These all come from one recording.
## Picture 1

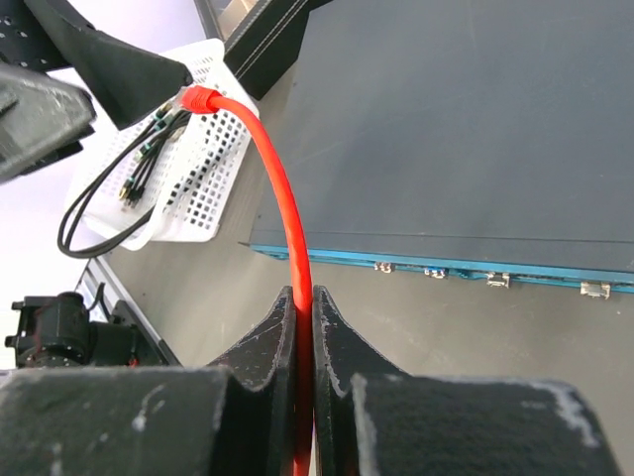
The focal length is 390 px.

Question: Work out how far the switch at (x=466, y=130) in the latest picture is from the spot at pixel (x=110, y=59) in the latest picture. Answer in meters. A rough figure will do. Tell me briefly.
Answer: Straight line: 0.25 m.

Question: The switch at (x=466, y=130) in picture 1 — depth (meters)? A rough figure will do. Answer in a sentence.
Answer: The camera is 0.28 m from the switch at (x=466, y=130) in picture 1.

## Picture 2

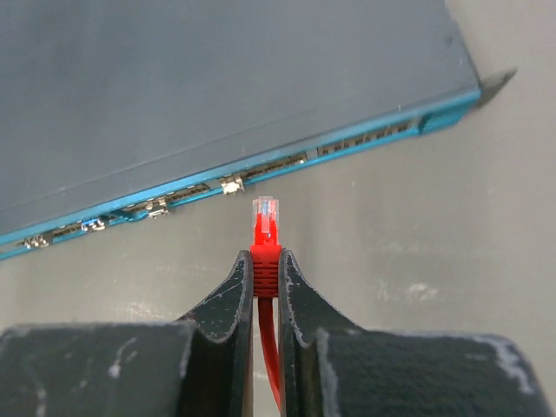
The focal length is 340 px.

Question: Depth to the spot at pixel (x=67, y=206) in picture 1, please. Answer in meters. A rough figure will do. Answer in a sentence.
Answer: I'd estimate 0.69 m.

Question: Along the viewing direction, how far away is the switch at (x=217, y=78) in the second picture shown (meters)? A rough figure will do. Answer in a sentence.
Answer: The camera is 0.21 m from the switch at (x=217, y=78) in the second picture shown.

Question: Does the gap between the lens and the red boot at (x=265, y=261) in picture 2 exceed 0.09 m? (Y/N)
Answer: Y

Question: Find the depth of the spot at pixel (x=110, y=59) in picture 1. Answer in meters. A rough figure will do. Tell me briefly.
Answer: 0.25 m from the camera.

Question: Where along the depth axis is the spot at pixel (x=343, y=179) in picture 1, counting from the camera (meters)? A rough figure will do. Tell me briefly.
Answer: Around 0.34 m.

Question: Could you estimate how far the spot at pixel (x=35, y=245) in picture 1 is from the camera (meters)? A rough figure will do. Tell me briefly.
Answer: 0.72 m or so.

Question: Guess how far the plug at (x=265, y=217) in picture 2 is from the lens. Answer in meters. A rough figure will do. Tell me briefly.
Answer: 0.14 m from the camera.

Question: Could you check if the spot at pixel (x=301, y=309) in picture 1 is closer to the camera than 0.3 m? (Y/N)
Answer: Y

